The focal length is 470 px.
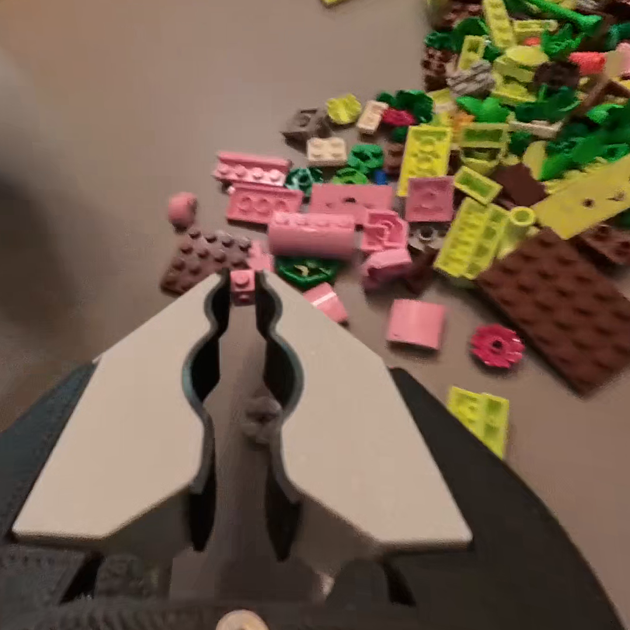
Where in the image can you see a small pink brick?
[243, 285]

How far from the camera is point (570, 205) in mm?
180

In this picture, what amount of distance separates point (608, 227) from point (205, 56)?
0.681 ft

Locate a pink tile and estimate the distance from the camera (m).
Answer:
[416, 321], 0.169 m

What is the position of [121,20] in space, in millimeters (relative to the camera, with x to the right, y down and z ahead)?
(-123, -184, 276)

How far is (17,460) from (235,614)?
0.04 metres

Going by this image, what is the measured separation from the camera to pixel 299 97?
0.755 ft

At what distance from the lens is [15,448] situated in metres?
0.07

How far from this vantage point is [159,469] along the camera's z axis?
0.07 metres

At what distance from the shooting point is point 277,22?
10.07 inches

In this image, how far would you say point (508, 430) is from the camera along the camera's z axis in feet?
0.52

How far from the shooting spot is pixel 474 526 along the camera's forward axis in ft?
0.23

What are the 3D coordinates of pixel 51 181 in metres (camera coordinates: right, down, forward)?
(-0.138, -0.070, 0.224)

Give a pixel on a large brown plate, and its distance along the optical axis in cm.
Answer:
(564, 302), 16.6 cm

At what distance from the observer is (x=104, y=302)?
19.0 centimetres
